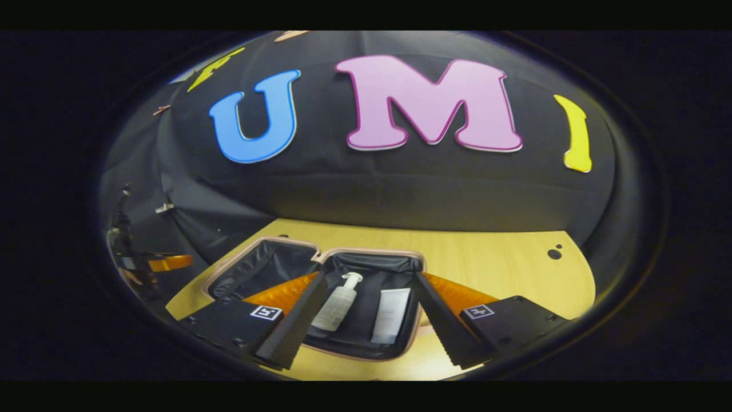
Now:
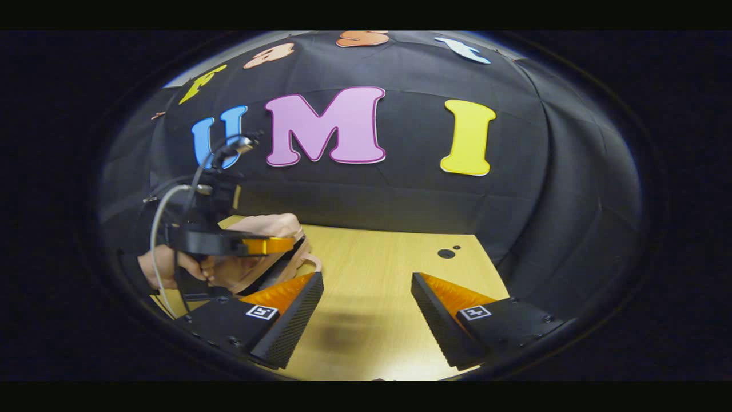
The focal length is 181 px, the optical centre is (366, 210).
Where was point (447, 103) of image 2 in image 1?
[555, 97]
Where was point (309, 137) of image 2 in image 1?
[424, 109]
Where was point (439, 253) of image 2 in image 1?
[549, 253]
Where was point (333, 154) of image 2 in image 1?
[460, 136]
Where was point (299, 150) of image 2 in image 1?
[407, 126]
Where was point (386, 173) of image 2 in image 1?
[517, 165]
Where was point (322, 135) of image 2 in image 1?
[444, 108]
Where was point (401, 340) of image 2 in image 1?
hidden
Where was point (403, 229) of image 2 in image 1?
[512, 230]
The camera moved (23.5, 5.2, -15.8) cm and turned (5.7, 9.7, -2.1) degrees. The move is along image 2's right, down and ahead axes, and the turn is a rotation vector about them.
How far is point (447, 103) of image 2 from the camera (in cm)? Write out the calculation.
Same point in image 1: (555, 97)
Lens distortion: too large to triangulate
Depth ~ 40.6 cm
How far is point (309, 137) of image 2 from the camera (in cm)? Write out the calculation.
Same point in image 1: (424, 109)
Lens distortion: too large to triangulate
Depth ~ 47.8 cm
